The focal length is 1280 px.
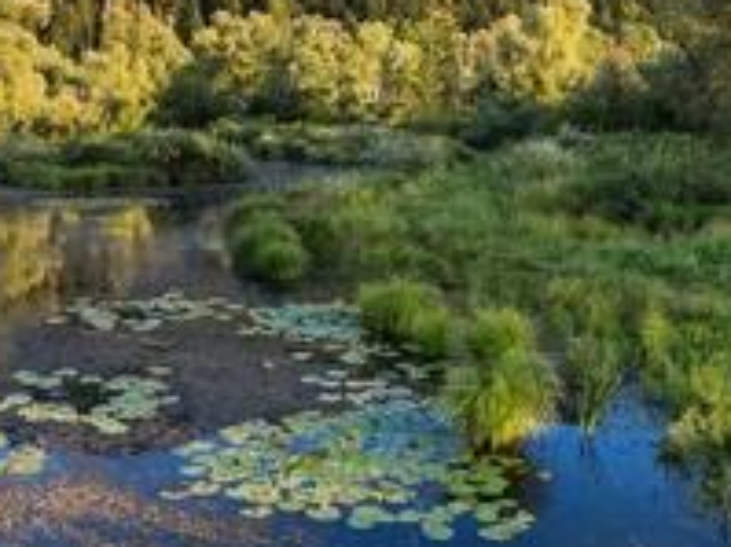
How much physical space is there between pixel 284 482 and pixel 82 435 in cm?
301

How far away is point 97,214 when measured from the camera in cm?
4156

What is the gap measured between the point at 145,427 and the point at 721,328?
830 cm

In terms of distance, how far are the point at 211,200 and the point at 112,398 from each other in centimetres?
3132

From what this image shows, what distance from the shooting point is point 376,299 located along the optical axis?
802 inches

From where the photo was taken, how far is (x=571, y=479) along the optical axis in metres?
13.1

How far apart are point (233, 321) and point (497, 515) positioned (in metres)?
10.1

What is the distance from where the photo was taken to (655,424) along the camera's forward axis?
15.0 meters

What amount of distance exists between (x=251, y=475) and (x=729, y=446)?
4940 millimetres

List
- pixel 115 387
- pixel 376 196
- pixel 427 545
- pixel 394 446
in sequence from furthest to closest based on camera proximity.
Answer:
pixel 376 196 > pixel 115 387 > pixel 394 446 > pixel 427 545

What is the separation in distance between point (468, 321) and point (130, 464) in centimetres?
748

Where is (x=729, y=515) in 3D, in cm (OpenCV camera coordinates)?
(331, 222, 1196)

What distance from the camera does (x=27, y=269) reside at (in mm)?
28075

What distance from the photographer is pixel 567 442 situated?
14286 millimetres

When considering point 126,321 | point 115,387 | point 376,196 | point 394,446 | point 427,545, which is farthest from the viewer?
point 376,196

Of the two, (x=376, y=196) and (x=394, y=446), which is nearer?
(x=394, y=446)

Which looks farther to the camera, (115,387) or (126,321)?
(126,321)

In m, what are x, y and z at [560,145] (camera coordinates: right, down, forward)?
(7.56, -5.04, 50.73)

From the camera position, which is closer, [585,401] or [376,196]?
[585,401]

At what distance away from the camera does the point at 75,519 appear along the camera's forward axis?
11560 millimetres

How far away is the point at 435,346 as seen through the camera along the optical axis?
18.2 m

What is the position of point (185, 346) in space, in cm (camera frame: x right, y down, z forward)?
(-273, 111, 1925)

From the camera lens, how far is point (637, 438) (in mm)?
14436
